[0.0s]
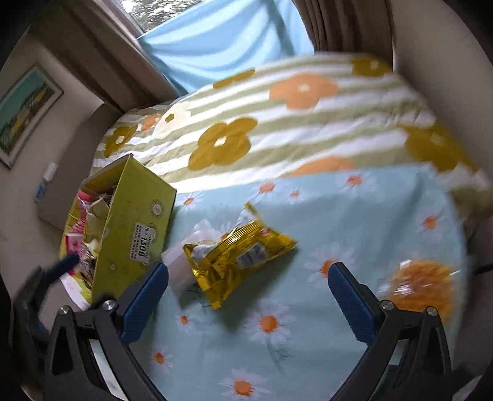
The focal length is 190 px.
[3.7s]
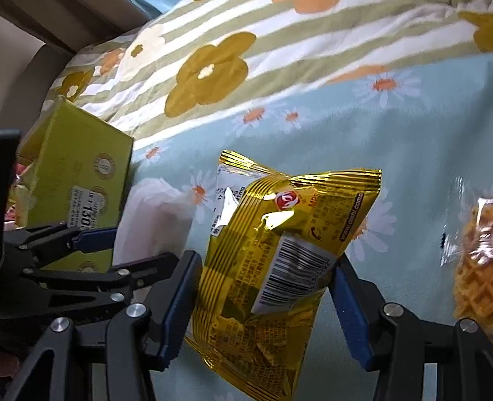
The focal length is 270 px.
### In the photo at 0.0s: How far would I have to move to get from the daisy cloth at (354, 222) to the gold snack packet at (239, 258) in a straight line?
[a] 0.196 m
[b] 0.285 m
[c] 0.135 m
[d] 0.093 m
c

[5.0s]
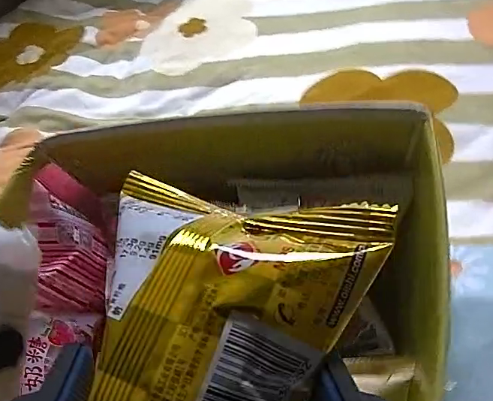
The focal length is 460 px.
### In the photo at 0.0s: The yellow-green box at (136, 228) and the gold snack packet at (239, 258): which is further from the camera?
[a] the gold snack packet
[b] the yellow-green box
b

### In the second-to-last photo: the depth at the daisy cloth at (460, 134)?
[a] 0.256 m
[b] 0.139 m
b

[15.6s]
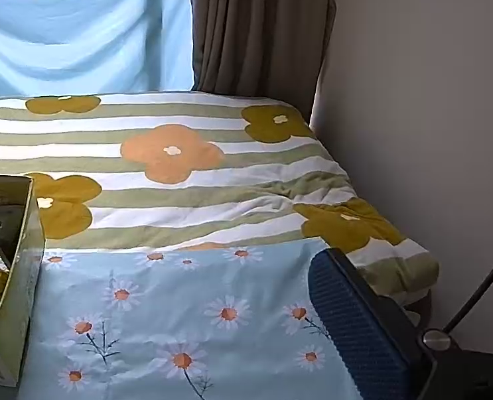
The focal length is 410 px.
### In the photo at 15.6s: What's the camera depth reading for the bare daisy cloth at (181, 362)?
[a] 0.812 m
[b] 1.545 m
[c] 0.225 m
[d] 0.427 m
d

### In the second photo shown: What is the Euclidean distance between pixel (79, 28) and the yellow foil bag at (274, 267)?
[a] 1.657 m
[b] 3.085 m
a

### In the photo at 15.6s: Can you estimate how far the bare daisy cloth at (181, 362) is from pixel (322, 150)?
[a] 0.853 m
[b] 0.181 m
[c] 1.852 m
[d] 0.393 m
a

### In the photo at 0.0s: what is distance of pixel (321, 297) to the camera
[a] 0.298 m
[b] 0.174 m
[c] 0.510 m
b

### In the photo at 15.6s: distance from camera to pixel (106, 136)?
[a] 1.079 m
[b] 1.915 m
a

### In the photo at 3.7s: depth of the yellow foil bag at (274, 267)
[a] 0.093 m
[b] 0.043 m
a

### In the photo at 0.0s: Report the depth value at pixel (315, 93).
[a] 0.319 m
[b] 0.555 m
b

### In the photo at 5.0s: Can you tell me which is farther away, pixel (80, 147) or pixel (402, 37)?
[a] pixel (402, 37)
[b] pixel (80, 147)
a

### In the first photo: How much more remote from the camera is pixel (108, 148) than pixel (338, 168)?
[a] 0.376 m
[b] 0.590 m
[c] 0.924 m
b

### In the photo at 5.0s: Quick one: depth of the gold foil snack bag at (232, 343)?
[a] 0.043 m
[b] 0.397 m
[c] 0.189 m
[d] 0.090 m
d

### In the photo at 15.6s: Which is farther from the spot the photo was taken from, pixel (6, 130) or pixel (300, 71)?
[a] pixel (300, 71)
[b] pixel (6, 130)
a

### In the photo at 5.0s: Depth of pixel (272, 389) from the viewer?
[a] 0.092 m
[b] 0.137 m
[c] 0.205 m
a

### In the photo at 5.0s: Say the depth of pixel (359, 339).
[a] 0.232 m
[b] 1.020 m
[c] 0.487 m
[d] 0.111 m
a

